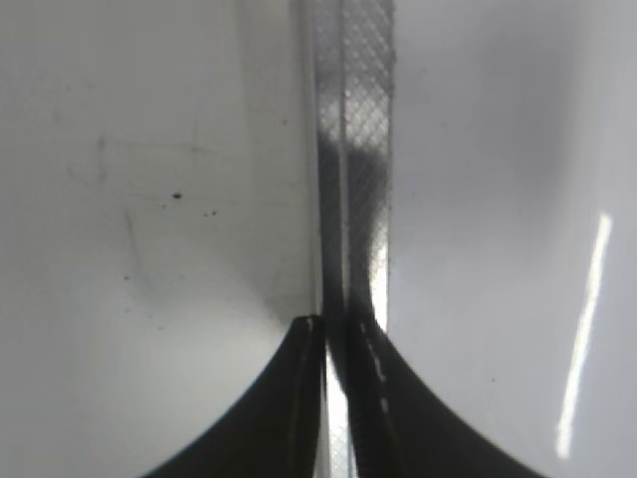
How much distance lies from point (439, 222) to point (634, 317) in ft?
0.221

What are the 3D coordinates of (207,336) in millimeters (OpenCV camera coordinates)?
(-28, 29, 124)

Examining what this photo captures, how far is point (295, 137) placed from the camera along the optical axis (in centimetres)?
10.8

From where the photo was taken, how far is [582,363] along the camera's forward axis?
5.58 inches

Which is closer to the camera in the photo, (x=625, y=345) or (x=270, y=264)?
(x=270, y=264)

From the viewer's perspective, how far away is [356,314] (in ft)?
0.381

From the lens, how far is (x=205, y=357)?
12.6 centimetres

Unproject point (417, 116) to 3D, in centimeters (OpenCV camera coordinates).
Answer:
(2.2, -2.4, 10.8)

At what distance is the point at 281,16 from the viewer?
98 millimetres

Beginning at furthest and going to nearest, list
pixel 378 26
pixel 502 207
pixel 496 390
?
1. pixel 496 390
2. pixel 502 207
3. pixel 378 26

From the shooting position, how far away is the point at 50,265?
0.112 m

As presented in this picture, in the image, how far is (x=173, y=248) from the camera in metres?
0.114

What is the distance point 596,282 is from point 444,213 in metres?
0.049

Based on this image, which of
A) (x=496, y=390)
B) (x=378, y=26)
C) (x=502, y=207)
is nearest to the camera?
(x=378, y=26)

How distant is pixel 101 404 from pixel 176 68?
0.088m

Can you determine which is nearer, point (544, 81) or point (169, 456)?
point (544, 81)

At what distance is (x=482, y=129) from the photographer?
11.1 centimetres

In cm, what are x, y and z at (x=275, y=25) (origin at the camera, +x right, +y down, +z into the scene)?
(-0.9, -3.9, 9.9)

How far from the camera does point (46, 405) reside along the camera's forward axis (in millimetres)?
126

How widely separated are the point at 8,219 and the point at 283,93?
66mm

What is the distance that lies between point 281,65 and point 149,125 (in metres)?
0.031

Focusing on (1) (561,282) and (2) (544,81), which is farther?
(1) (561,282)

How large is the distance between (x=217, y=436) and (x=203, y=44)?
0.238 ft
